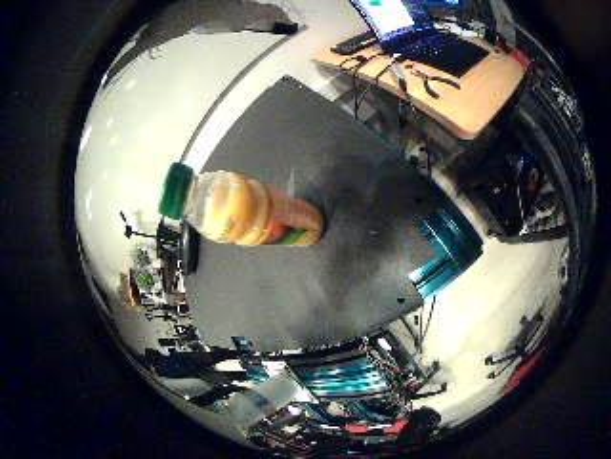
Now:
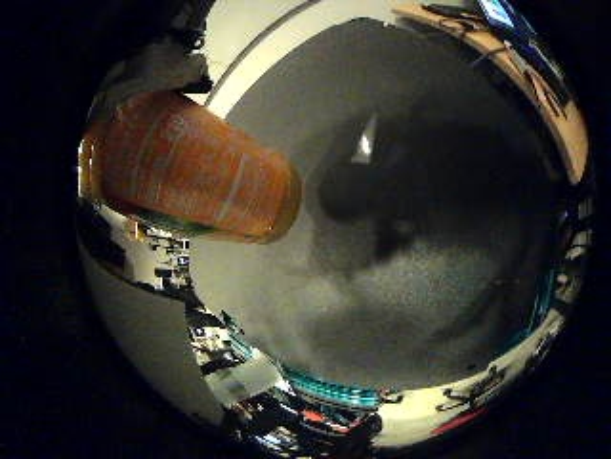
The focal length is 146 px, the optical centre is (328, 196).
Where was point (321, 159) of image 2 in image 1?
hidden
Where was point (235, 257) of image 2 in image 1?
[233, 282]
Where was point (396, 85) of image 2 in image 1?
[303, 141]
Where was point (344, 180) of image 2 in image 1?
hidden
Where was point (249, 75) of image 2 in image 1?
[210, 142]
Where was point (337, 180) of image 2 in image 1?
hidden
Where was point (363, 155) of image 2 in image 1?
[290, 192]
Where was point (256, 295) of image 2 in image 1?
[252, 302]
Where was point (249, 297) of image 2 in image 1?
[248, 307]
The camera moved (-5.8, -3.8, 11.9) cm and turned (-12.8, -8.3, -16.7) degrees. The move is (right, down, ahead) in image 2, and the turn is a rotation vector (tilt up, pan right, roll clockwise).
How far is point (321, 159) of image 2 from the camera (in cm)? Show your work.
Same point in image 1: hidden, so can't triangulate
Estimated depth ~ 18.1 cm
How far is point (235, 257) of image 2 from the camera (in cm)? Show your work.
Same point in image 1: (233, 282)
Lens distortion: too large to triangulate
Estimated depth ~ 22.0 cm
